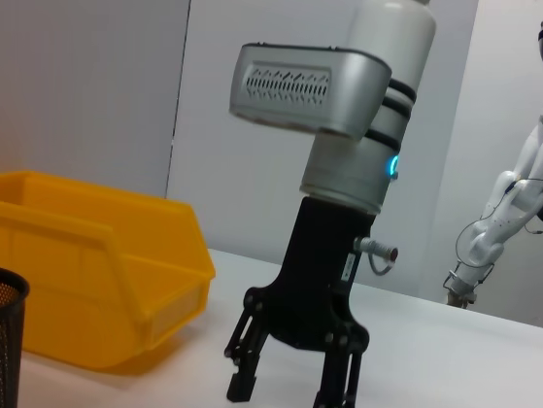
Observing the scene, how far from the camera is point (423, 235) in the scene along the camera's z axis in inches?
32.41

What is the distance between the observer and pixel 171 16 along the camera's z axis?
0.833 metres

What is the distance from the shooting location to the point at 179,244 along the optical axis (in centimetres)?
55.6

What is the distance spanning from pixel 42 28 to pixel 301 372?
1.359 ft

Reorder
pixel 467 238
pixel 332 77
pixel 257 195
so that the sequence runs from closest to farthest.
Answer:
pixel 332 77
pixel 257 195
pixel 467 238

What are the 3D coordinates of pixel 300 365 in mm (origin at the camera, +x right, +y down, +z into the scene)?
(26, 145, 532)

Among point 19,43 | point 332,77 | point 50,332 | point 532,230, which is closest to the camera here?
point 332,77

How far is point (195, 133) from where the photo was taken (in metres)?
0.895

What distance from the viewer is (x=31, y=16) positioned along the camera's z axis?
1.880 feet

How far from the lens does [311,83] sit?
0.347 meters

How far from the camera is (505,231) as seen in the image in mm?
1816

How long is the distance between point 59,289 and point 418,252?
523 mm

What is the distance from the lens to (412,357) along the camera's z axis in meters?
0.588

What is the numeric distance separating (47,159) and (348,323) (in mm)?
408

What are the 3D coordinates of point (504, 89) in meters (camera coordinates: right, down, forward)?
(0.923, -0.453, 2.355)

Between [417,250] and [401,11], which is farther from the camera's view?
[417,250]

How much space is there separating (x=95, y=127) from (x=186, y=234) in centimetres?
23.5

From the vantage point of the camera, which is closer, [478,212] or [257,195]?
[257,195]

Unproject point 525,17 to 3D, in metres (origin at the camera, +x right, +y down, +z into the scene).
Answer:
(0.970, -0.717, 2.279)

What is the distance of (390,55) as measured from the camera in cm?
38.2

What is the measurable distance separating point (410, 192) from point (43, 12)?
506mm

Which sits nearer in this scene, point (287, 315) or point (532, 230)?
point (287, 315)

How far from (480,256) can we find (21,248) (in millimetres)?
1659
